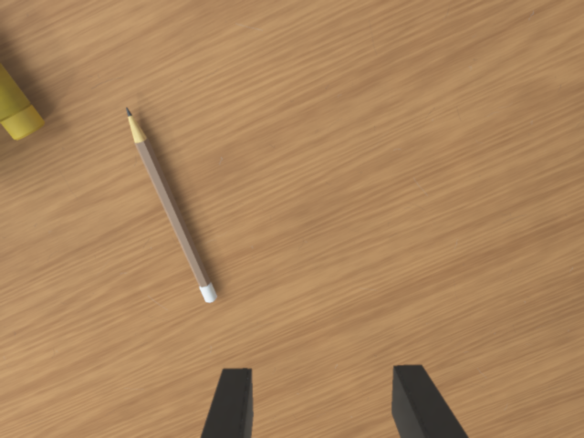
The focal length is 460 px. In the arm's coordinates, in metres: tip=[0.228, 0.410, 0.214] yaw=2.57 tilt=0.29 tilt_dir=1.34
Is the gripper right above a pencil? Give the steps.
Pencil: pixel (171, 208)
Where the gripper would land: (275, 180)
Error right in the image ≈ -0.057 m
Error up in the image ≈ -0.011 m
Image right, in the arm's axes = (cos(yaw), sin(yaw)) = (cos(2.57), sin(2.57)) = (-0.841, 0.541)
Image up, in the arm's axes = (-sin(yaw), cos(yaw)) = (-0.541, -0.841)
Move = error right × image right + error up × image up = -0.057 × (-0.841, 0.541) + (-0.011) × (-0.541, -0.841) = (0.054, -0.022) m
Goal = tip + move = (0.228, 0.410) + (0.054, -0.022) = (0.282, 0.388) m
Distance to move = √(0.054² + (-0.022)²) = 0.058 m
Lined up (within 0.02 m)? 0.058 ≥ 0.02, so no
